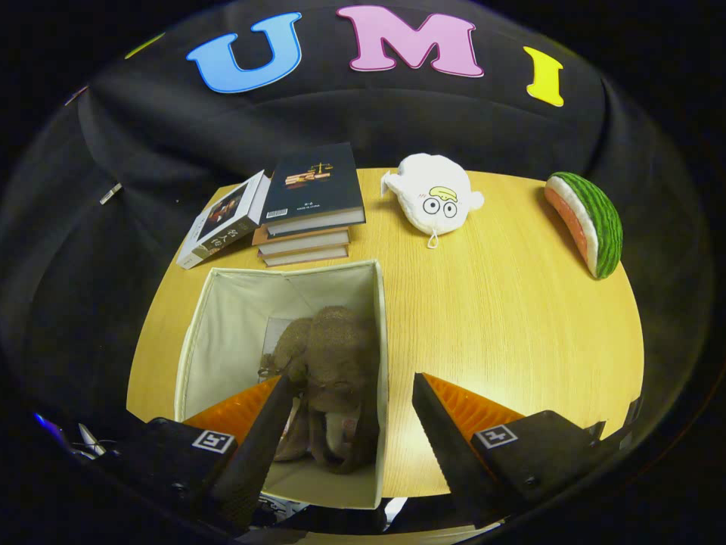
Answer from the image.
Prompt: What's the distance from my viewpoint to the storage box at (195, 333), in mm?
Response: 205

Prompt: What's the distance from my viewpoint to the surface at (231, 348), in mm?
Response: 260

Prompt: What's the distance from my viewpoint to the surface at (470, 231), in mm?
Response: 459

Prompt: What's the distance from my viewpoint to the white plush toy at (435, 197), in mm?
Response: 397

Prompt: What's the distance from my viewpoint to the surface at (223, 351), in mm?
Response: 245

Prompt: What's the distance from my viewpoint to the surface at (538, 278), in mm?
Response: 377

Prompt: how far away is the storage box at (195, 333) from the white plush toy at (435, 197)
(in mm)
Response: 415

